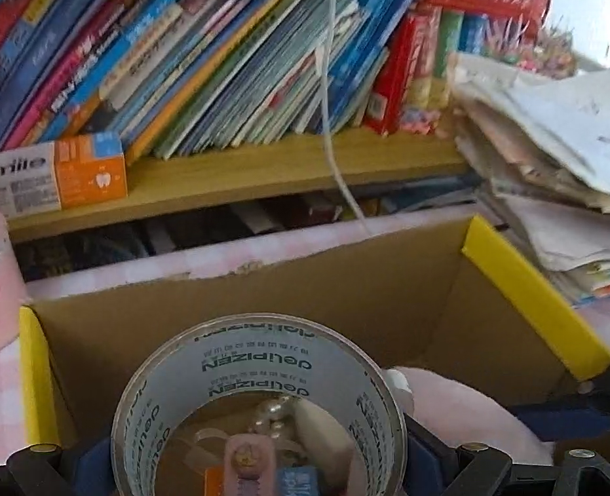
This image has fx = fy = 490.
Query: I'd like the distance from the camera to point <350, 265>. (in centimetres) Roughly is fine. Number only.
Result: 24
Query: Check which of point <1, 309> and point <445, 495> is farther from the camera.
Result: point <1, 309>
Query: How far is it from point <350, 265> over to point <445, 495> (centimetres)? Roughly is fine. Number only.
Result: 17
